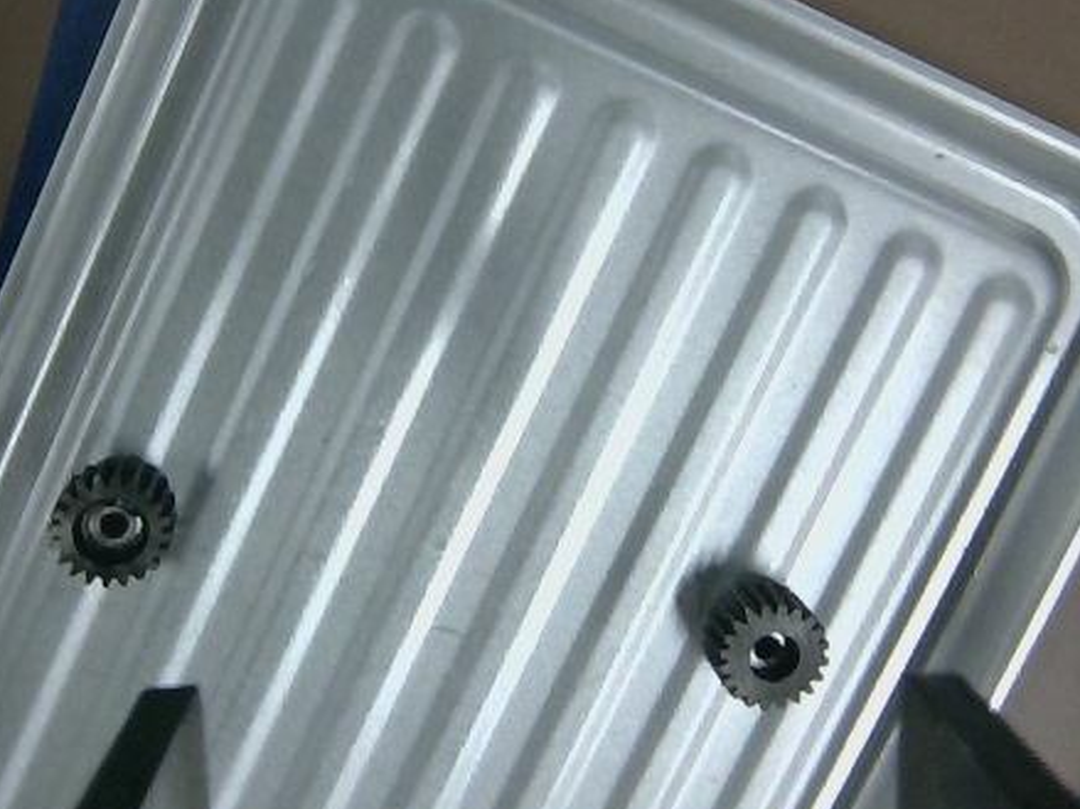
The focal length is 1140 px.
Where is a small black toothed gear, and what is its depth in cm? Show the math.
Location: (114, 517)
Opposite edges: (57, 546), (172, 496)
Size in pixels = √((172 − 57)² + (546 − 496)²) = 125 px
True size ≈ 2.2 cm
Depth = focal length × true size / size in pixels = 1140 × 2.2 / 125 = 20.1 cm
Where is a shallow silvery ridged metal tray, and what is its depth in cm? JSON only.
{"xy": [522, 271], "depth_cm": 21.8}
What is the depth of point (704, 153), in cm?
21.6
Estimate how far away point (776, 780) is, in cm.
23.4
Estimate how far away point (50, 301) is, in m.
0.21
